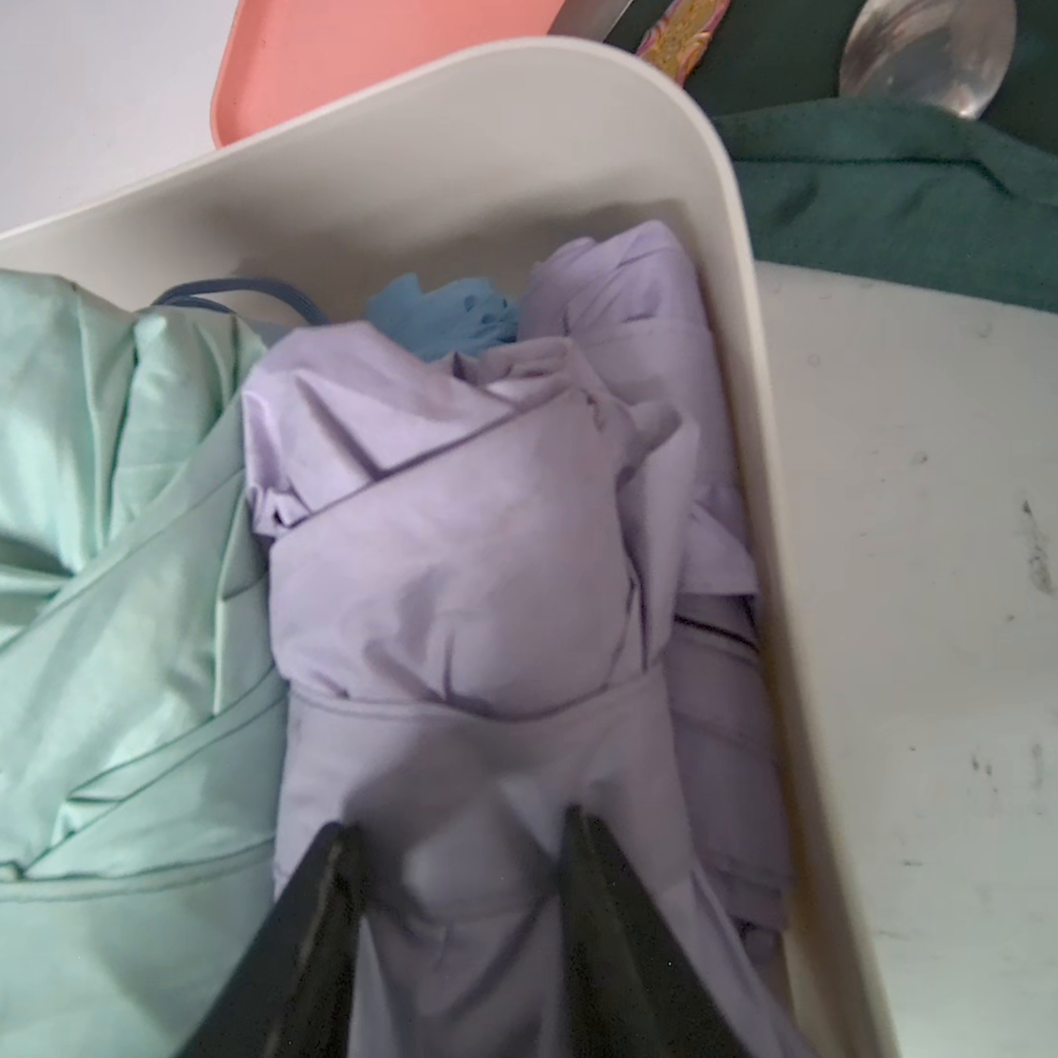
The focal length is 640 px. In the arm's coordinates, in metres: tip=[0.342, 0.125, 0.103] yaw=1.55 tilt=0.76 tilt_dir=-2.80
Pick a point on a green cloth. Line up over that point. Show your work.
Green cloth: at (47, 656)
Going straight down, the gripper lands at: (457, 851)
Error right in the image ~ -0.051 m
Error up in the image ~ 0.026 m
Image right, in the arm's axes = (cos(yaw), sin(yaw)) = (cos(1.55), sin(1.55)) = (0.021, 1.000)
Image up, in the arm's axes = (-sin(yaw), cos(yaw)) = (-1.000, 0.021)
Move = error right * image right + error up * image up = -0.051 * (0.021, 1.000) + 0.026 * (-1.000, 0.021) = (-0.027, -0.050) m
Target = tip + move = (0.342, 0.125) + (-0.027, -0.050) = (0.315, 0.075) m
Distance to move = sqrt((-0.027)**2 + (-0.050)**2) = 0.057 m
Lined up before the move (within 0.02 m)? 0.057 >= 0.02, so no
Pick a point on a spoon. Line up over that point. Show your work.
Spoon: at (928, 47)
Going straight down, the gripper lands at: (457, 851)
Error right in the image ~ 0.106 m
Error up in the image ~ 0.173 m
Image right, in the arm's axes = (cos(yaw), sin(yaw)) = (cos(1.55), sin(1.55)) = (0.021, 1.000)
Image up, in the arm's axes = (-sin(yaw), cos(yaw)) = (-1.000, 0.021)
Move = error right * image right + error up * image up = 0.106 * (0.021, 1.000) + 0.173 * (-1.000, 0.021) = (-0.171, 0.110) m
Target = tip + move = (0.342, 0.125) + (-0.171, 0.110) = (0.171, 0.235) m
Distance to move = sqrt((-0.171)**2 + 0.110**2) = 0.203 m
Lined up before the move (within 0.02 m)? 0.203 >= 0.02, so no
